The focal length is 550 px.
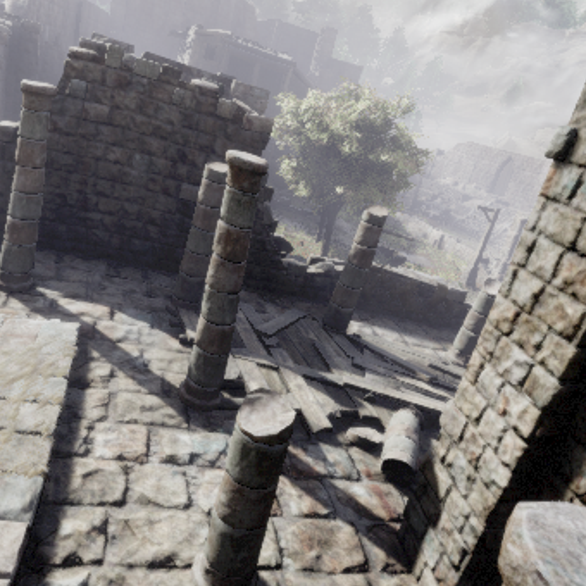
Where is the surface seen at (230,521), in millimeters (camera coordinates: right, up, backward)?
(-622, -2245, -5359)

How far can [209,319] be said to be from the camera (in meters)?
8.30

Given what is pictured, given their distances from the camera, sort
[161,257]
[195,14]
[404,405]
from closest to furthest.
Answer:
1. [404,405]
2. [161,257]
3. [195,14]

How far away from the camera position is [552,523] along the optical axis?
1683mm

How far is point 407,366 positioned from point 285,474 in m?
5.08

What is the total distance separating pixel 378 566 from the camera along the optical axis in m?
6.77

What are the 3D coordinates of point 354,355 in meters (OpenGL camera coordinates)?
(1.32, -1.39, -12.06)

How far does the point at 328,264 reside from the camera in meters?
15.5

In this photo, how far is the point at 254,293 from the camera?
14.7 metres

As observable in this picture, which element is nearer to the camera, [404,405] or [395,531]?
[395,531]

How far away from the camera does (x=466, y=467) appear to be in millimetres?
6118

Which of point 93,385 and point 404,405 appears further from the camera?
point 404,405

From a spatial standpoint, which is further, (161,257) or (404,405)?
(161,257)

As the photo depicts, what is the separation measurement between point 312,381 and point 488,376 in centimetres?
481

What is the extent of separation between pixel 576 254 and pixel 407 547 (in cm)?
423

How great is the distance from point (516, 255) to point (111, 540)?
533 cm

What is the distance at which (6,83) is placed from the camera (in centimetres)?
2537

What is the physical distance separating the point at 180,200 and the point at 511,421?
10186 mm

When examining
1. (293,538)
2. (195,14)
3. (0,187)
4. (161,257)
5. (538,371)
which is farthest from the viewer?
(195,14)

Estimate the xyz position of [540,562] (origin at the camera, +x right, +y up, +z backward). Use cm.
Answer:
(67, -73, -150)

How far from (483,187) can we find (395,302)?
1845 inches

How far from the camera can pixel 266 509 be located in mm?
5421

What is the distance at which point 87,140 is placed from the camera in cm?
1270
